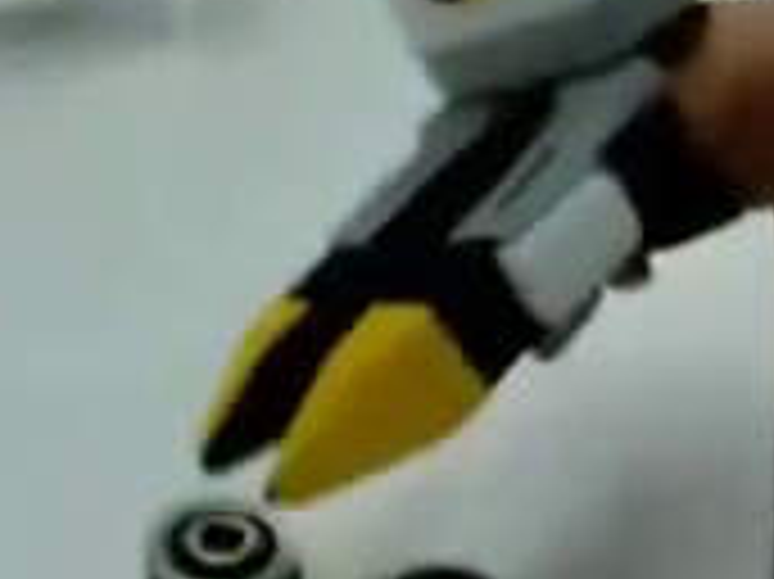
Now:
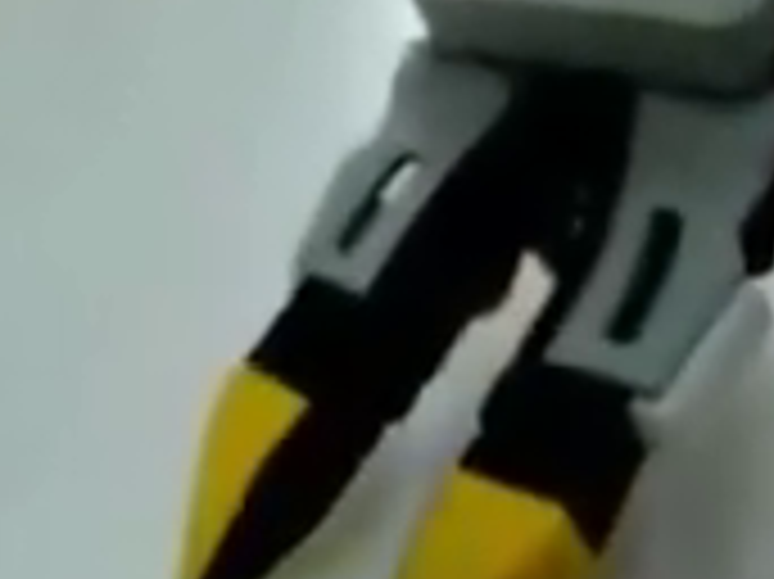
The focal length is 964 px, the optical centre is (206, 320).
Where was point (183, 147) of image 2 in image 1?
[279, 228]
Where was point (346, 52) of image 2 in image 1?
hidden
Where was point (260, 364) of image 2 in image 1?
moved
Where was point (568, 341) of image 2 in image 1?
moved
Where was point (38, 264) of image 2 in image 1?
[164, 304]
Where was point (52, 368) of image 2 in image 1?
[166, 369]
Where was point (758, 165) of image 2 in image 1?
moved
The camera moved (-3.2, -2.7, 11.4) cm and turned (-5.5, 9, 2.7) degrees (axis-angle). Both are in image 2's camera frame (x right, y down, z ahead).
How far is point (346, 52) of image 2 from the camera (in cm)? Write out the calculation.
In image 1: hidden, so can't triangulate
Depth by eye ~ 43.9 cm
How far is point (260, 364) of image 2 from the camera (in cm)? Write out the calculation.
In image 1: it moved, so can't triangulate
Depth by eye ~ 18.4 cm
